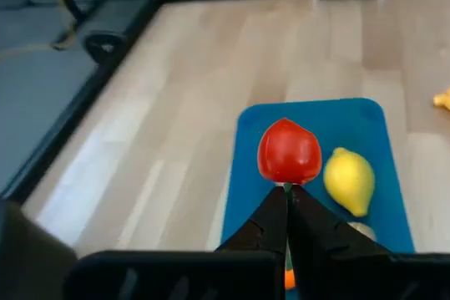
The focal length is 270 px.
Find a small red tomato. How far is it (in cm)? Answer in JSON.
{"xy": [288, 149], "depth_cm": 9.7}
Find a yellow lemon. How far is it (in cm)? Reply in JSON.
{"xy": [347, 175], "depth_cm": 22.6}
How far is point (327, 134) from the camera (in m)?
0.27
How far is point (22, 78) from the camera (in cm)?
214.4
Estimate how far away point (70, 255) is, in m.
0.26
